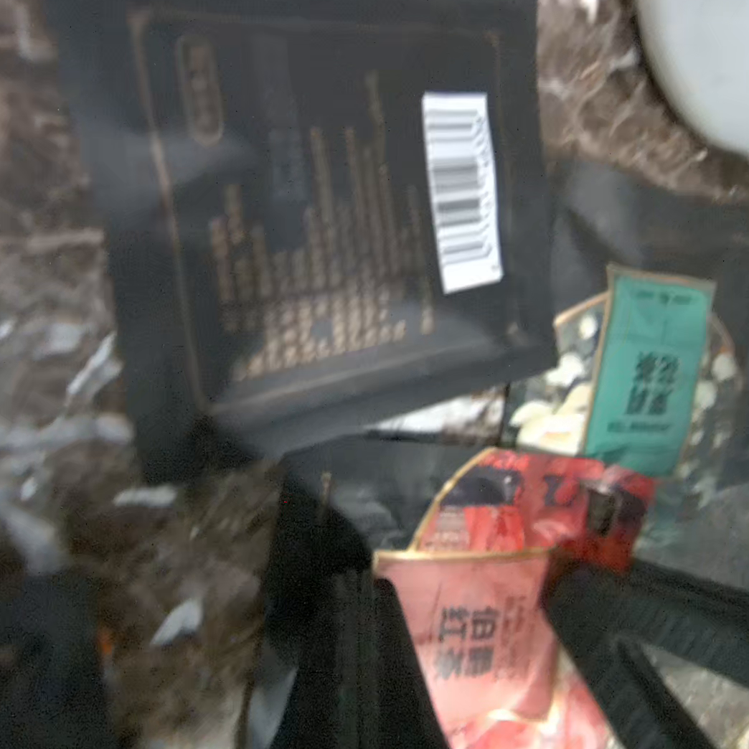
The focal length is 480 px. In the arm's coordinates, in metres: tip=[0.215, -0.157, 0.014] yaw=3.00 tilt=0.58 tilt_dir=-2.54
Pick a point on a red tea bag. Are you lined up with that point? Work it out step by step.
Red tea bag: at (487, 646)
Where the gripper would land: (361, 592)
Offset right in the image ≈ 0.024 m
Offset up in the image ≈ -0.012 m
Image right, in the arm's axes = (cos(yaw), sin(yaw)) = (cos(3.00), sin(3.00)) = (-0.990, 0.141)
Image up, in the arm's axes = (-sin(yaw), cos(yaw)) = (-0.141, -0.990)
Move = offset right × image right + offset up × image up = 0.024 × (-0.990, 0.141) + (-0.012) × (-0.141, -0.990) = (-0.022, 0.015) m
New position = tip + move = (0.215, -0.157) + (-0.022, 0.015) = (0.193, -0.142) m
Length of the move = √((-0.022)² + 0.015²) = 0.027 m
Lined up (within 0.02 m)? 0.027 ≥ 0.02, so no
